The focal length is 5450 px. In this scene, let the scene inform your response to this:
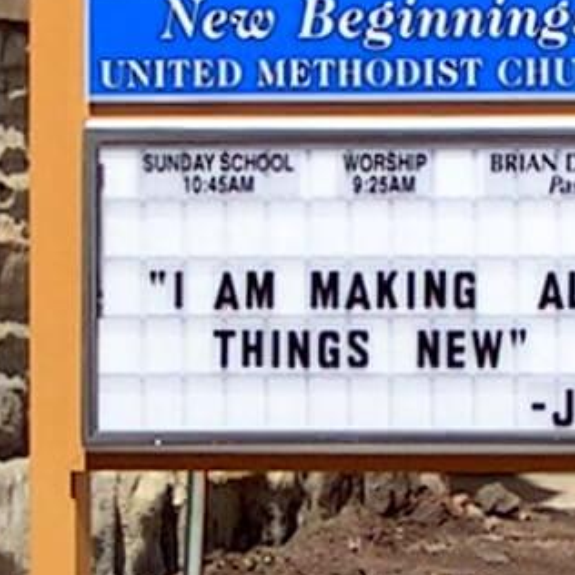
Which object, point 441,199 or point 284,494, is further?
point 284,494

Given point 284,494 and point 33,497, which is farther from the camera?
point 284,494

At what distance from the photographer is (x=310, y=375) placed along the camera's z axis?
13848 millimetres

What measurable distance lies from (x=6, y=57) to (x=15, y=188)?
457mm

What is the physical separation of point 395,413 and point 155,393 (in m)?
0.62

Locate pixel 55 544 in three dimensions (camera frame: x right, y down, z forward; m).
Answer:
(-0.59, 0.66, 13.95)

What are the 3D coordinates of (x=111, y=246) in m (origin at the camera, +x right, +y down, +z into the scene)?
(-0.45, -0.10, 13.93)

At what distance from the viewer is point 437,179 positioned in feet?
45.4

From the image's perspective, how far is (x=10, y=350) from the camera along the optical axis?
18555 mm

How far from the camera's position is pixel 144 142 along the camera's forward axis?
13.9 meters

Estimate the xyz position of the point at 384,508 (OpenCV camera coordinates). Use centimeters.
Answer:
(42, 94, 2326)

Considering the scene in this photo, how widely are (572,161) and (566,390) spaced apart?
1.90ft

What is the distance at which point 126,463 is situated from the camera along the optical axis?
45.6 ft

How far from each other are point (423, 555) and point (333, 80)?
8399 millimetres

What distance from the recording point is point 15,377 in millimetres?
18613

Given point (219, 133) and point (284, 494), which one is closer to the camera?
point (219, 133)

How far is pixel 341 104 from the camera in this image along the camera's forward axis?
13.8 m

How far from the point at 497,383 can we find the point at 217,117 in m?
0.99

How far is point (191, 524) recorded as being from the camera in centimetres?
1880

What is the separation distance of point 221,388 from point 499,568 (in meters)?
7.99

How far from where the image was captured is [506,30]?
1369 cm
